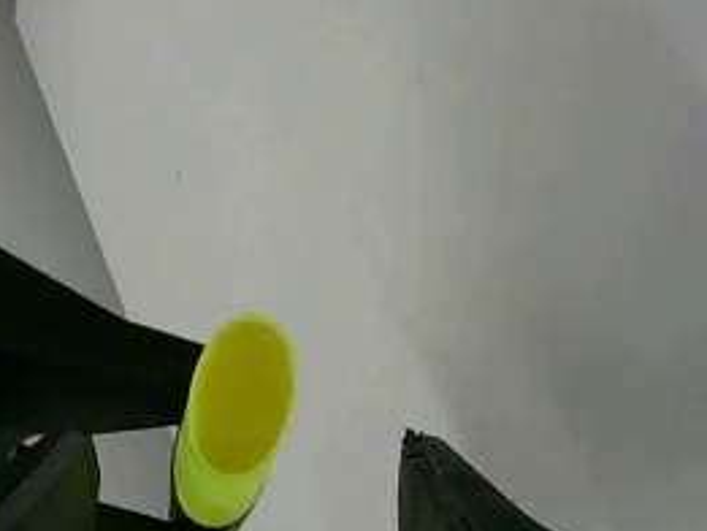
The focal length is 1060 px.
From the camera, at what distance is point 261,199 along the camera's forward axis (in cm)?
49.4

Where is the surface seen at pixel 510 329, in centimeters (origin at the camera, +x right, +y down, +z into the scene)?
(5.0, 2.0, 34.2)

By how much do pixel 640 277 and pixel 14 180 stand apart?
2.264ft

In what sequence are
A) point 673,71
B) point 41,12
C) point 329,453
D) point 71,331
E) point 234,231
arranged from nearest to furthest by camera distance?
point 71,331 → point 673,71 → point 329,453 → point 234,231 → point 41,12

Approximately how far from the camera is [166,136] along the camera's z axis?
0.59 m

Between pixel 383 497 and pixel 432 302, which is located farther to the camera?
pixel 383 497

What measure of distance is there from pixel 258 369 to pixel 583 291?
6.49 inches

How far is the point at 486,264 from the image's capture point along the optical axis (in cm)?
34.4

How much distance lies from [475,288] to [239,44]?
0.597 ft

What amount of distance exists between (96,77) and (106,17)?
6.8 centimetres

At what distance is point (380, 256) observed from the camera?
407 millimetres

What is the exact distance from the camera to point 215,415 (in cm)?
15.8

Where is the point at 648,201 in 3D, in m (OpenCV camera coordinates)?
(0.074, -0.016, 0.273)

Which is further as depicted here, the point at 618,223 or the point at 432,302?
the point at 432,302

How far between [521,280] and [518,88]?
5.9 centimetres

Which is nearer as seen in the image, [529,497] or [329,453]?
[529,497]

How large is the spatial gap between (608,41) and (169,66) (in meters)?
0.34

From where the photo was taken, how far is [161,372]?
196mm

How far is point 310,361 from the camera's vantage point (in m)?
0.49

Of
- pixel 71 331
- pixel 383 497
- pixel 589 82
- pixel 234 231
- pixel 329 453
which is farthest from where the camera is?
pixel 234 231

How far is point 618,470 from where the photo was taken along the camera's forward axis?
310mm

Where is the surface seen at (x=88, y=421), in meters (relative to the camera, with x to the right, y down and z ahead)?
(-0.055, 0.032, 0.216)

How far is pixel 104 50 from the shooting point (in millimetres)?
660
